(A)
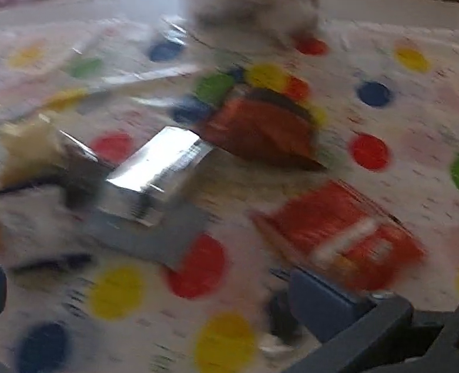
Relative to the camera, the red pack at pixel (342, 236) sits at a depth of two hundred eighty millimetres.
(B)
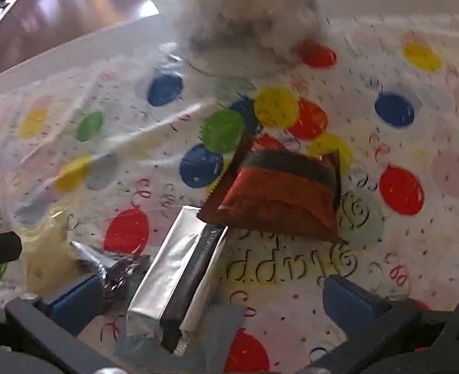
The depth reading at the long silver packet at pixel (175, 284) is two hundred twenty-two millimetres.
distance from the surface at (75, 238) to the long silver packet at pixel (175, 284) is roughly one hundred thirty-four millimetres
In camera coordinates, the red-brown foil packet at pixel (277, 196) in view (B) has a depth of two hundred thirty-three millimetres.
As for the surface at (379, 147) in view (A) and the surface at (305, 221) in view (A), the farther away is the surface at (379, 147) in view (A).
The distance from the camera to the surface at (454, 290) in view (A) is two hundred eighty-seven millimetres.
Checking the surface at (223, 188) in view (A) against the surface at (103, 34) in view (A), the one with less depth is the surface at (223, 188) in view (A).
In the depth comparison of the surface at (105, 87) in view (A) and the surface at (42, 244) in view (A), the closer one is the surface at (42, 244) in view (A).
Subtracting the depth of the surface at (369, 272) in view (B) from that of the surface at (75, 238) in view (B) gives sixty-four millimetres.
